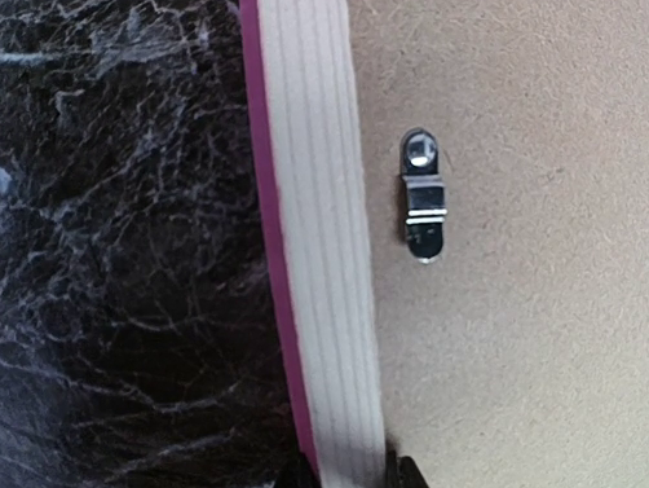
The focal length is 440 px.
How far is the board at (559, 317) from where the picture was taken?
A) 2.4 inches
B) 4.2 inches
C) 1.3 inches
B)
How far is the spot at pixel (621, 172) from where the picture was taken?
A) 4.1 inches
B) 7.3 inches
A)
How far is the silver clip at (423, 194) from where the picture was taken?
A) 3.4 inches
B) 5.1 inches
A)
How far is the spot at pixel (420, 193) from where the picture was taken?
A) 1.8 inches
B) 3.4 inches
B)
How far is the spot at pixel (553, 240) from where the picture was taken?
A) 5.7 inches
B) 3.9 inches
B)
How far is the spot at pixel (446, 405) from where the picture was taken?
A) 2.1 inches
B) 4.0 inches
B)
